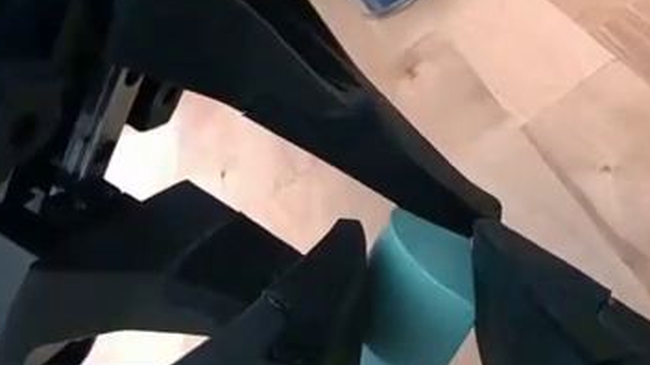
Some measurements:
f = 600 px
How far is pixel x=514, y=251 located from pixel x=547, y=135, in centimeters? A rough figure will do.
16

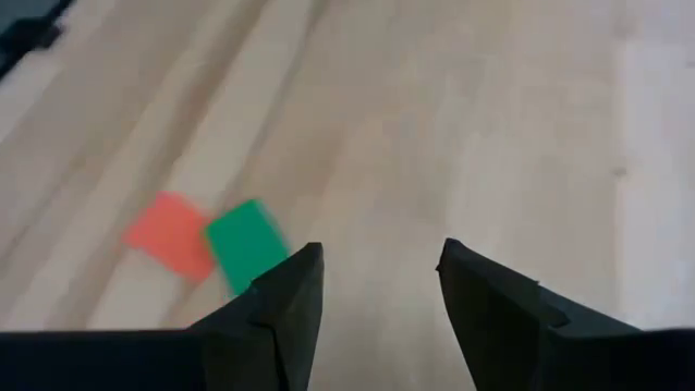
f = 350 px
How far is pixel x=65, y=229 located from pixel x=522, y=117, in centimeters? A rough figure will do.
27

